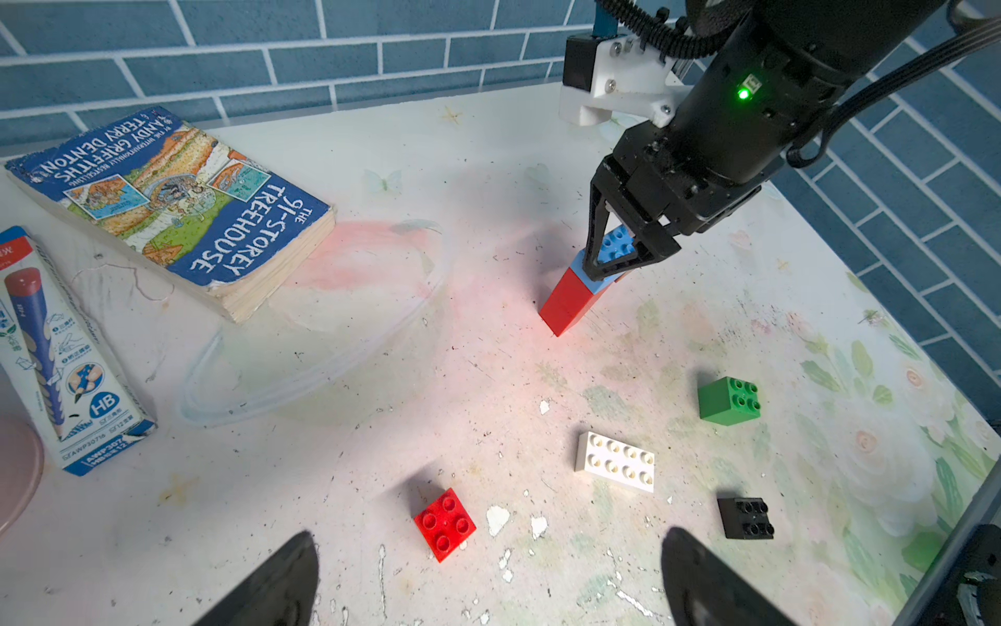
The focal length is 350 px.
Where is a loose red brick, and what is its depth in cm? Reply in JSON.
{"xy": [445, 522], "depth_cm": 23.8}
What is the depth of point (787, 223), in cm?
52.3
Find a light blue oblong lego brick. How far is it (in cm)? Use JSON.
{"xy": [614, 247], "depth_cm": 25.2}
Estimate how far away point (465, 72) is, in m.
0.491
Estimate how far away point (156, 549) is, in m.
0.231
